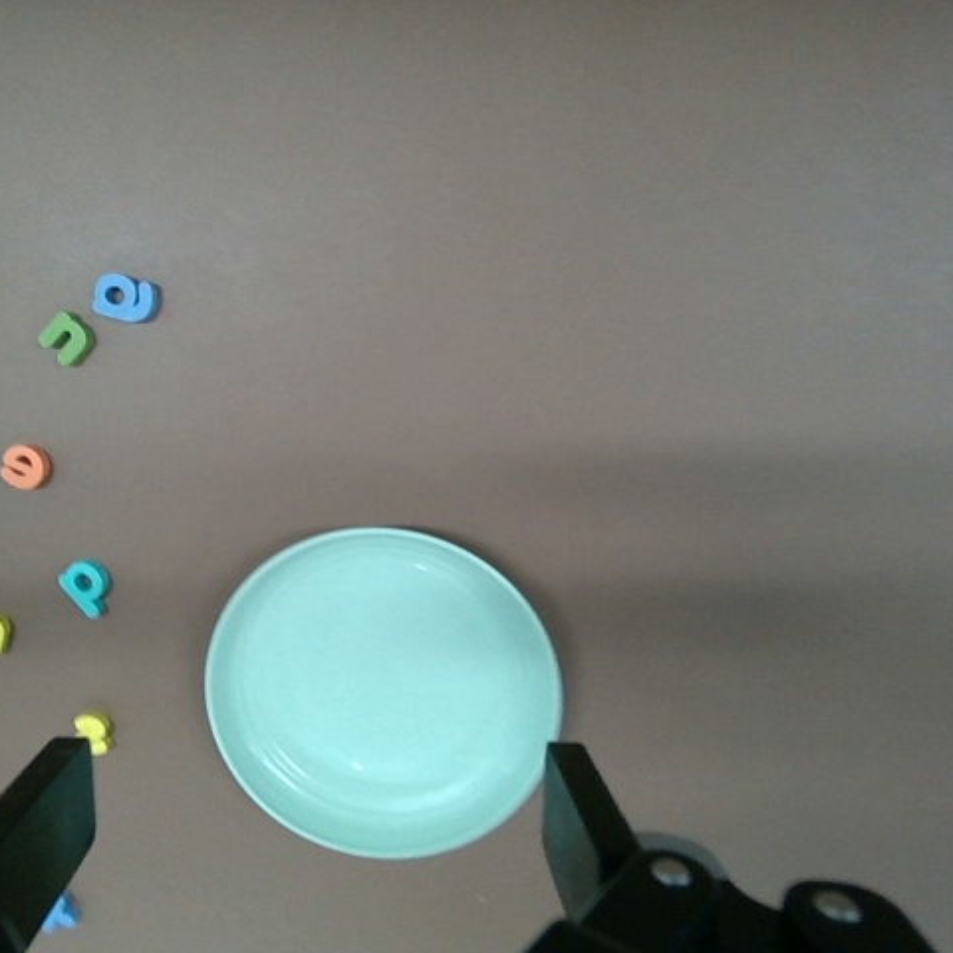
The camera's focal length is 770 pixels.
fingertip approach distance the round pale mint-green plate at <382, 680> = 277 millimeters
lateral move to align with the round pale mint-green plate at <382, 680> = right 17 millimeters
